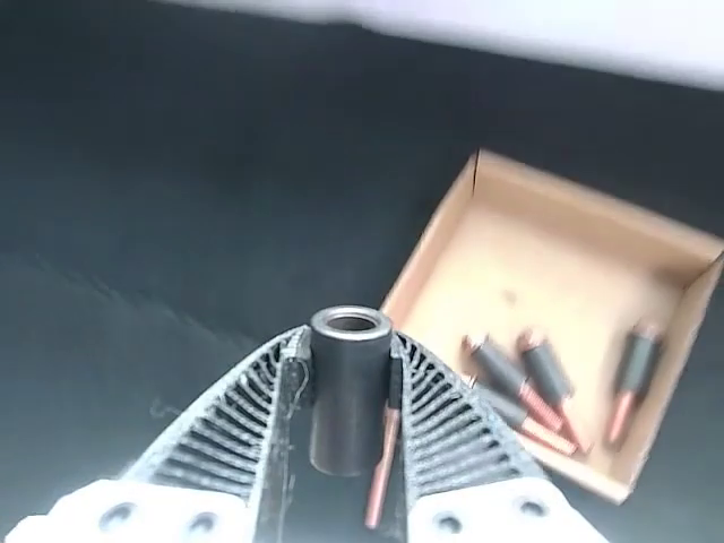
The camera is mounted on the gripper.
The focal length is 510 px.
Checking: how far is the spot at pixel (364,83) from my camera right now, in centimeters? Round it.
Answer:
42
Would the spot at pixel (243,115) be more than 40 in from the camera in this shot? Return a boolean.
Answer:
False
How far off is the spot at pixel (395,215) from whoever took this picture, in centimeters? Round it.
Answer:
38
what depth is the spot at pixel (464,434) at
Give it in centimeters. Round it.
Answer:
9
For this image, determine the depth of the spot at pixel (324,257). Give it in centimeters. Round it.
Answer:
38
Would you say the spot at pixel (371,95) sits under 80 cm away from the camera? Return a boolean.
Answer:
True
